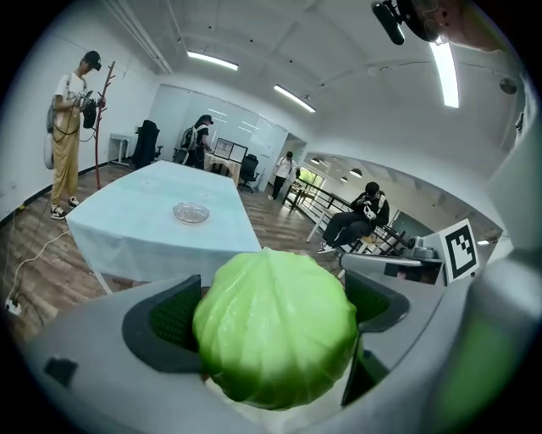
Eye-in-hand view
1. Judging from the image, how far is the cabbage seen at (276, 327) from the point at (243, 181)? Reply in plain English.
They're about 4.23 m apart.
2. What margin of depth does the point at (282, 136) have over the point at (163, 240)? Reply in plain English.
Looks like 3.71 m.
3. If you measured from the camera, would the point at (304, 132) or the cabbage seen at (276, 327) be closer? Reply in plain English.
Looks like the cabbage seen at (276, 327).
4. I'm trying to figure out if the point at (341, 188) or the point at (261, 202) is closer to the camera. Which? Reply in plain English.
The point at (261, 202) is nearer the lens.
